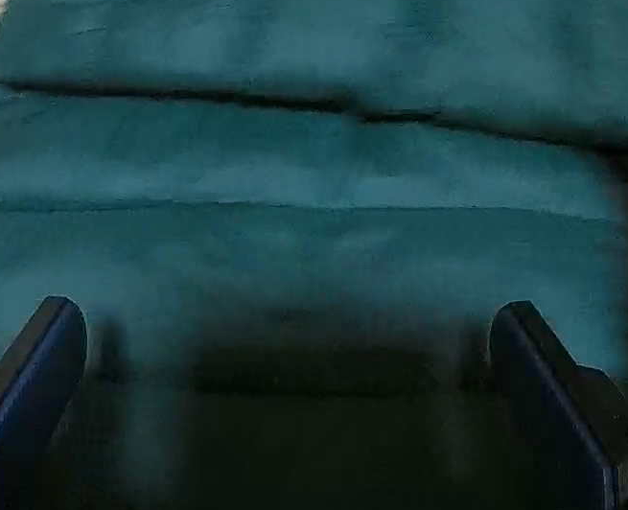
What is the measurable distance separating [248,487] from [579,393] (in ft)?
0.254

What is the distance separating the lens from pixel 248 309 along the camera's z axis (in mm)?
147

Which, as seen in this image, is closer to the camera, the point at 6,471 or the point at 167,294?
the point at 6,471

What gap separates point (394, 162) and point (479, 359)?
0.200 feet

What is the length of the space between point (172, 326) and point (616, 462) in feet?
0.350

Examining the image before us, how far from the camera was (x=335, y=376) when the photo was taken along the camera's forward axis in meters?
0.140

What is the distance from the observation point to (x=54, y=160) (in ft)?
0.535

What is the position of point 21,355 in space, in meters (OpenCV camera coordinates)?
(-0.049, 0.019, 0.092)

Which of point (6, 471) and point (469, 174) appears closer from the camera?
point (6, 471)

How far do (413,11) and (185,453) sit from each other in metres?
0.140

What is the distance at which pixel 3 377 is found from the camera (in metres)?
0.086

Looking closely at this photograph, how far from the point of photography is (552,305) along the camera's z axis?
14.8 cm

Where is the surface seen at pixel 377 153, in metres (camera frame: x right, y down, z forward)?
(0.018, -0.029, 0.168)

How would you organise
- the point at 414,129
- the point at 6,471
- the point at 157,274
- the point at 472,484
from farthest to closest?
the point at 414,129
the point at 157,274
the point at 472,484
the point at 6,471

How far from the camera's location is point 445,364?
0.141 metres

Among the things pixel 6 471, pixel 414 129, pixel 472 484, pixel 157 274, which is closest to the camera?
pixel 6 471

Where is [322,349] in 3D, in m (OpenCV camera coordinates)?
(0.002, 0.023, 0.143)

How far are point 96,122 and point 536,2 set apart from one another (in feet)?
0.471

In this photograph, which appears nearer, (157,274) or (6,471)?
(6,471)

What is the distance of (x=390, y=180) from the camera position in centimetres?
16.4

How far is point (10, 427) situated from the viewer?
80mm

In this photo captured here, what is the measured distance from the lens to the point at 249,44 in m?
0.166

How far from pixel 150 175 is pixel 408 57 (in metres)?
0.082
